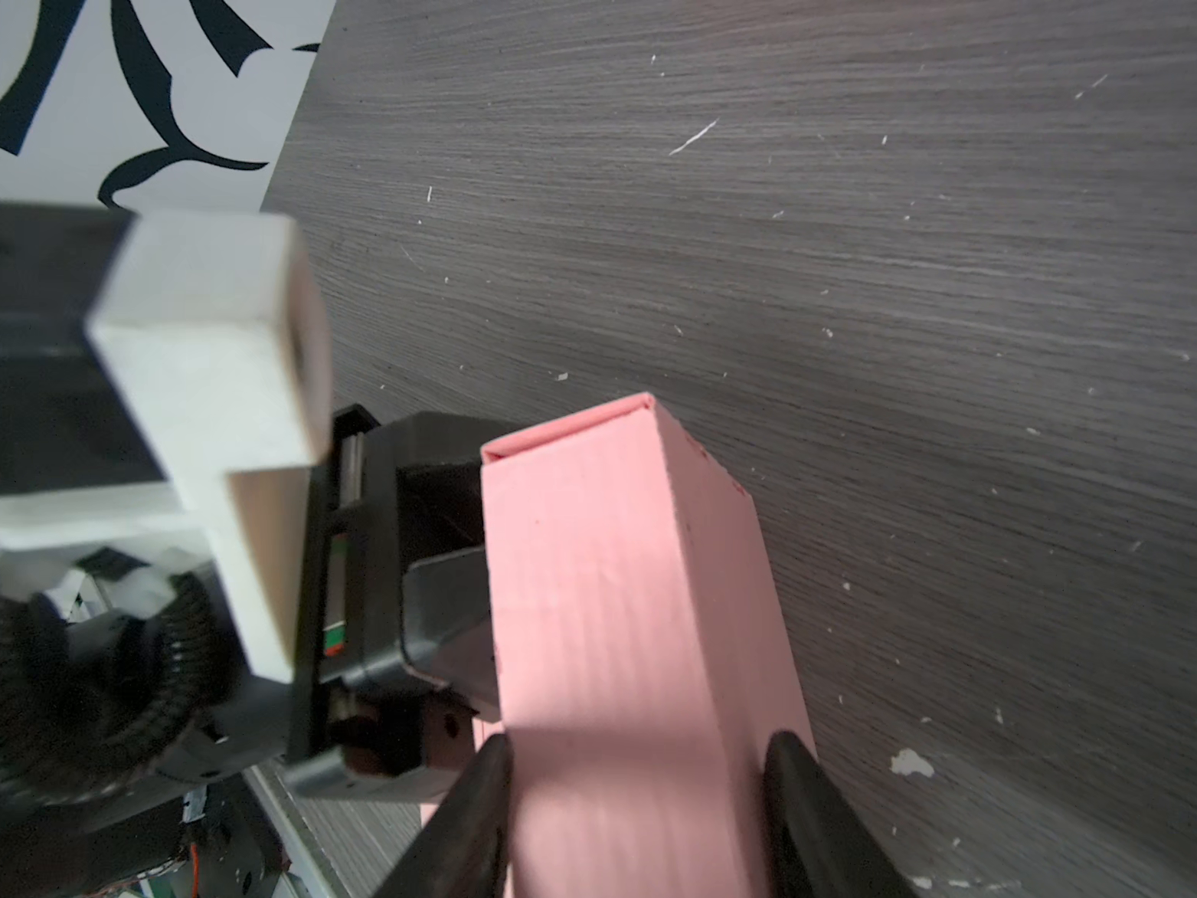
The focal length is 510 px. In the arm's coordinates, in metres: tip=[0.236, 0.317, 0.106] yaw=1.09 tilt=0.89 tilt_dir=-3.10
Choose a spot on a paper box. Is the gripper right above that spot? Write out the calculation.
Paper box: pixel (602, 558)
Where the gripper would land: (637, 758)
Offset right in the image ~ 0.001 m
Offset up in the image ~ 0.032 m
Image right, in the arm's axes = (cos(yaw), sin(yaw)) = (cos(1.09), sin(1.09)) = (0.462, 0.887)
Image up, in the arm's axes = (-sin(yaw), cos(yaw)) = (-0.887, 0.462)
Move = offset right * image right + offset up * image up = 0.001 * (0.462, 0.887) + 0.032 * (-0.887, 0.462) = (-0.028, 0.016) m
Target = tip + move = (0.236, 0.317) + (-0.028, 0.016) = (0.208, 0.333) m
Length of the move = sqrt((-0.028)**2 + 0.016**2) = 0.032 m
Lined up (within 0.02 m)? 0.032 >= 0.02, so no
